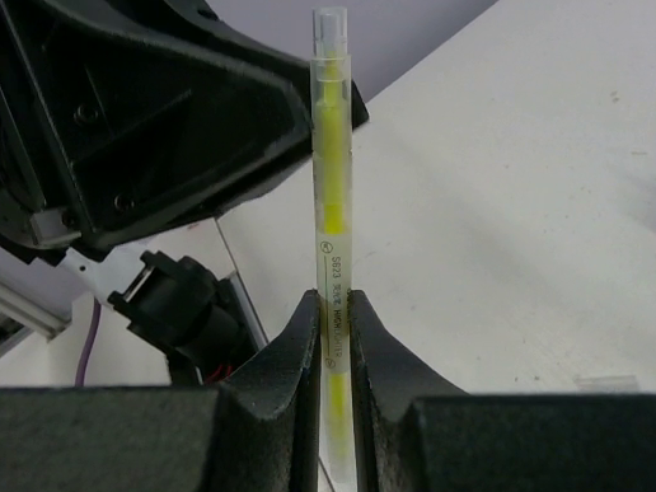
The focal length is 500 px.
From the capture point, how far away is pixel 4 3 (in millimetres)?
143

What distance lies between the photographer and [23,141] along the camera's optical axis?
15.4cm

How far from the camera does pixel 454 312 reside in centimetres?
46.3

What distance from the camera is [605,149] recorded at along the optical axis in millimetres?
485

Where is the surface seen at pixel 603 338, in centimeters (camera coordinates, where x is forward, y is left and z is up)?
(38.2, -21.4, -7.2)

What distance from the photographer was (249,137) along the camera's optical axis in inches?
4.80

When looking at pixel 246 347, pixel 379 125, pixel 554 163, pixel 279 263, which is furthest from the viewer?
pixel 379 125

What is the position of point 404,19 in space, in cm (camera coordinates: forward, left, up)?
(74.5, -11.7, 34.4)

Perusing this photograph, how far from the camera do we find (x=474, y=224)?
511mm

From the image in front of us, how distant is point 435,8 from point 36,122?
73.0 centimetres

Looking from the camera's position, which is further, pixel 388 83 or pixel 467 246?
pixel 388 83

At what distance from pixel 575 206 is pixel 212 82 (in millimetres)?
431

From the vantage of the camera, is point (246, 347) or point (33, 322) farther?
point (33, 322)

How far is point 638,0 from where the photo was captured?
590 millimetres

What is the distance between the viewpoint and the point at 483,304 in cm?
45.2

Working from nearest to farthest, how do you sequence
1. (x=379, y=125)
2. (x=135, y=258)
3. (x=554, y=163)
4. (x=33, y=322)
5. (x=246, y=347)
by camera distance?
1. (x=135, y=258)
2. (x=554, y=163)
3. (x=246, y=347)
4. (x=379, y=125)
5. (x=33, y=322)

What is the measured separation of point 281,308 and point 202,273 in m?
0.11

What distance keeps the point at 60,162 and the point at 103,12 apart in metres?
0.04

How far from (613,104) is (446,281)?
0.864ft

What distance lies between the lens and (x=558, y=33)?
0.63 m

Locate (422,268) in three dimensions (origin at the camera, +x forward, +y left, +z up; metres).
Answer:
(0.512, -0.097, -0.023)

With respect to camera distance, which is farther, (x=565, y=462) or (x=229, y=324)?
(x=229, y=324)
